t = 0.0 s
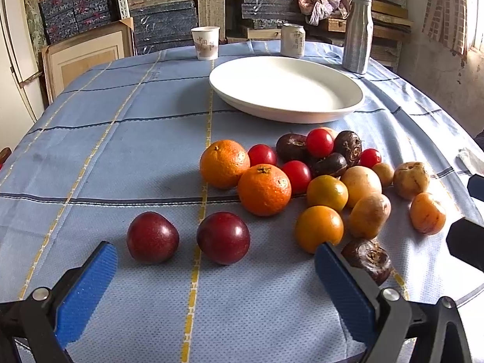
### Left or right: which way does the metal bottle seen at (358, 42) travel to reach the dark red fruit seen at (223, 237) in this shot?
left

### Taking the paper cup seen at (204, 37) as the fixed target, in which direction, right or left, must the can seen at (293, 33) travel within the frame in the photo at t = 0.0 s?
left

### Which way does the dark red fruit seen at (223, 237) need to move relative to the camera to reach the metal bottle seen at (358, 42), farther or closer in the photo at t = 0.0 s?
farther

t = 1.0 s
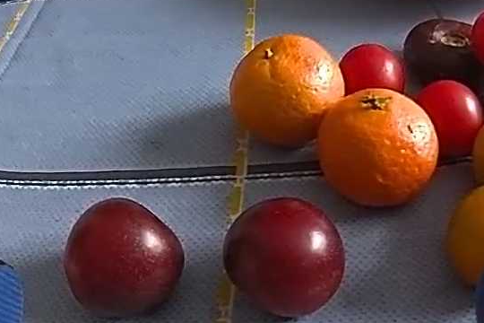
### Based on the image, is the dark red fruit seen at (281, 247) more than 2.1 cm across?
Yes.

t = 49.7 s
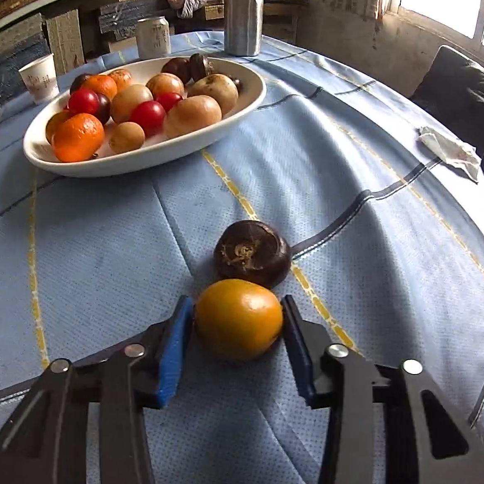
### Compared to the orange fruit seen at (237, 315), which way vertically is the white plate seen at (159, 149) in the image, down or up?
up

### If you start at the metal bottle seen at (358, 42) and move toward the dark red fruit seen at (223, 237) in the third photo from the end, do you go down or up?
down

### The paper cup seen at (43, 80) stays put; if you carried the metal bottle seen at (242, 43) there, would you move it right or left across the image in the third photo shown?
left

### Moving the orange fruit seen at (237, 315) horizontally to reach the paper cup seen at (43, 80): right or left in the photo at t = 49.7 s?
left

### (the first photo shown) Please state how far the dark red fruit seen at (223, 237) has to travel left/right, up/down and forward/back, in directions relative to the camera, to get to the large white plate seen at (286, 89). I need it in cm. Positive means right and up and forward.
(11.7, 19.0, 21.9)

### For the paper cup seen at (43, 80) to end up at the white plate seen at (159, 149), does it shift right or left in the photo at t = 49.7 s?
right

